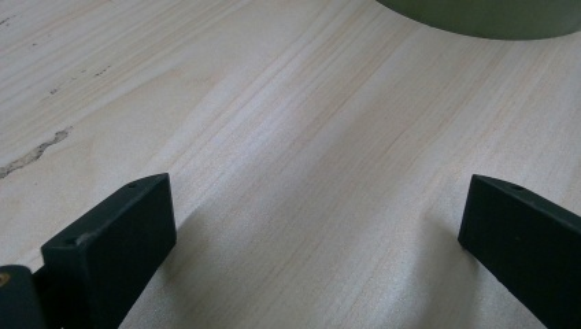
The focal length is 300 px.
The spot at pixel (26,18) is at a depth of 0.147 metres.
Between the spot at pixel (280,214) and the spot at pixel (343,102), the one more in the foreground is the spot at pixel (280,214).
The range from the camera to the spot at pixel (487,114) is 0.121 metres.
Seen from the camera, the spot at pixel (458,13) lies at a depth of 0.133 metres.
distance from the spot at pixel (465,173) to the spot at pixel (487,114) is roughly 0.031 metres
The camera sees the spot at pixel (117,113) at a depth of 0.121 metres.
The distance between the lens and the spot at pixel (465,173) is 0.109 metres.
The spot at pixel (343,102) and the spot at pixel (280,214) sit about 0.055 metres from each other.
